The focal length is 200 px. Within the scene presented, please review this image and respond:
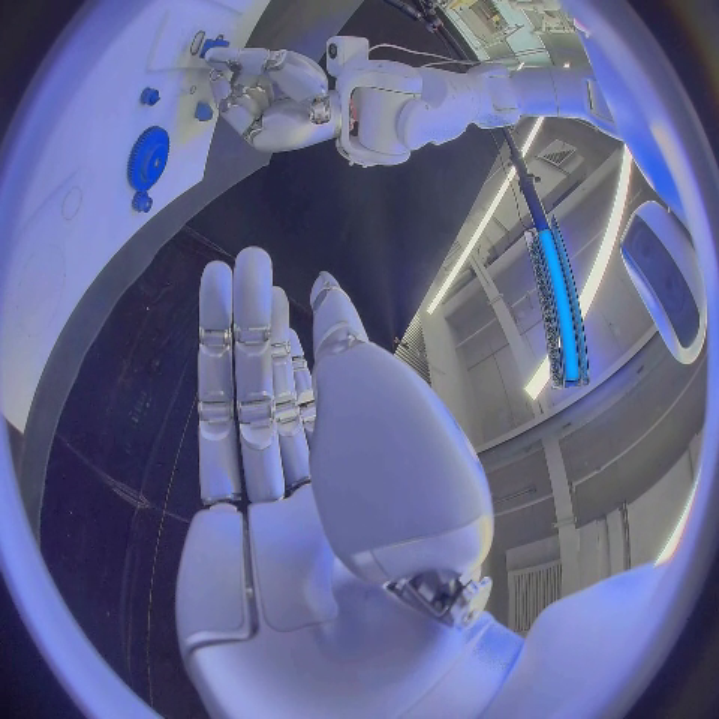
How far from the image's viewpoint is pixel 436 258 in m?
1.217

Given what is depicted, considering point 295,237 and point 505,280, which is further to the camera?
point 505,280

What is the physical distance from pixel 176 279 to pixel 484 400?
3275 mm

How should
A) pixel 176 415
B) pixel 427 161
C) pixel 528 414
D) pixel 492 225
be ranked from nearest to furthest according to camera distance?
pixel 176 415 < pixel 427 161 < pixel 528 414 < pixel 492 225

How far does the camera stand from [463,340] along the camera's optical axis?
9.718 ft

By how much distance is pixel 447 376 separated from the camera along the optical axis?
2.427m

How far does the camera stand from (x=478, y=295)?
2829 mm

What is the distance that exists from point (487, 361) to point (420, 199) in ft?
7.856

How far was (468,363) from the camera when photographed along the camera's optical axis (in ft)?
9.454

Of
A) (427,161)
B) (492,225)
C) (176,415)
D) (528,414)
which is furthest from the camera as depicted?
(492,225)

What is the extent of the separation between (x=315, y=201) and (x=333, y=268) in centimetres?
29.4

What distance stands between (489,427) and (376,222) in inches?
100.75

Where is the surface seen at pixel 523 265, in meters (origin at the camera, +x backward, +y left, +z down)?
(-2.166, -2.437, -1.064)

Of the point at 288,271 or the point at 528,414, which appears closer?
the point at 288,271

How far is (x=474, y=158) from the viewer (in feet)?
3.049

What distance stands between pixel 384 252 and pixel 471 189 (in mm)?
748

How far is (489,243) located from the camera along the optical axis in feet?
9.157

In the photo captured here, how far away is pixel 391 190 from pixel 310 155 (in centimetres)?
43.8

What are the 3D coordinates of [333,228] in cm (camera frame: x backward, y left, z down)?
(-92.4, 9.7, -51.8)

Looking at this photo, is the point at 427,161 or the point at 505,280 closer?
the point at 427,161

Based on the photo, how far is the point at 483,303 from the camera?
2.729 meters

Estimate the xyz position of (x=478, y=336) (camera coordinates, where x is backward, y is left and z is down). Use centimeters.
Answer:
(-277.6, -194.5, -27.9)

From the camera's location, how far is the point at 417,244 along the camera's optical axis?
1120 mm
